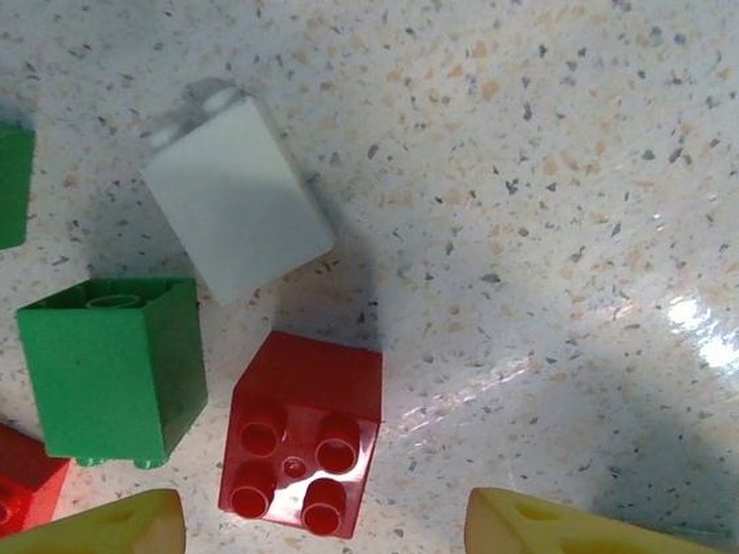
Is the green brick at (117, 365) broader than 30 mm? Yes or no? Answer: yes
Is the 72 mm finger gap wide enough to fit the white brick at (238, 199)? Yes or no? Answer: yes
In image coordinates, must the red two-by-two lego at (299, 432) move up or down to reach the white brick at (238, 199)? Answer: up
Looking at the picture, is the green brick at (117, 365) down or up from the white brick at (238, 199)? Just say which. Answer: down
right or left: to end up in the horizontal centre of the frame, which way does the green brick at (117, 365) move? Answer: right
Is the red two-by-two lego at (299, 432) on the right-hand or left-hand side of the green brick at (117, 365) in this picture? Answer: right
